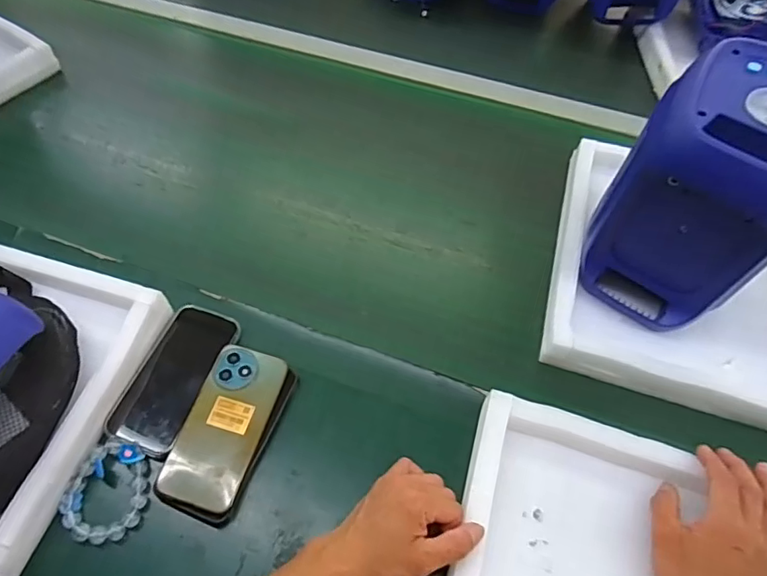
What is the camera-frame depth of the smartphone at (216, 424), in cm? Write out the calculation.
Edge pixels: (264, 352), (185, 511)
Real size across the line of sight ≈ 17.1 cm
Apparent size = √((264 - 185)² + (511 - 352)²) = 178 px
Focal length ≈ 530 px
Distance = focal length · real size / apparent size = 530 · 17.1 / 178 = 50.9 cm
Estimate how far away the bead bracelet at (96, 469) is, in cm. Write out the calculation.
Edge pixels: (109, 438), (109, 541)
Real size across the line of sight ≈ 9.4 cm
Apparent size = 541 - 438 = 103 px
Distance = focal length · real size / apparent size = 530 · 9.4 / 103 = 48.4 cm
